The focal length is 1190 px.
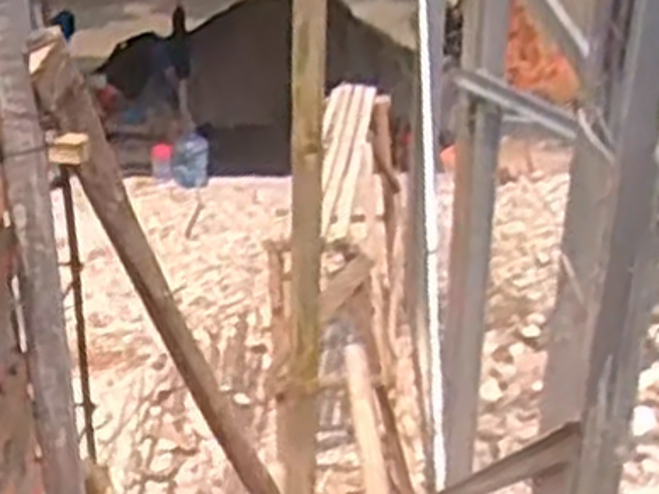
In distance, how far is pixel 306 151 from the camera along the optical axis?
1.799 m

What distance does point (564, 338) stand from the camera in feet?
8.002

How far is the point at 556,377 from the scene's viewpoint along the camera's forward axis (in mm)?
2515

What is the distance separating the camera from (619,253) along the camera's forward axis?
2.306 meters

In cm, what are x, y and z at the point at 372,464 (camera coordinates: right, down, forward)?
(8.4, 42.3, 231.5)

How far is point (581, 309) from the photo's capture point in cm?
240.5

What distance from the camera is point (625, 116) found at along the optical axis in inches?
85.83

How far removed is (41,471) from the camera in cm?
111.2

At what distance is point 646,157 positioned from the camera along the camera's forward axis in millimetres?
2169

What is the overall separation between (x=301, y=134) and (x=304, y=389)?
0.424m

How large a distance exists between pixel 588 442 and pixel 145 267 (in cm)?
142.0

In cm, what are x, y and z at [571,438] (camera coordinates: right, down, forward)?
(48.7, 38.9, 244.4)

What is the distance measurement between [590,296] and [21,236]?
156.0 cm

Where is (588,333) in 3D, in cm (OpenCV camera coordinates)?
(50.5, 17.1, 238.2)

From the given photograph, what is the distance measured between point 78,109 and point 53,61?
0.052m

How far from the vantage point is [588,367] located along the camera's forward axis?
239.6 centimetres
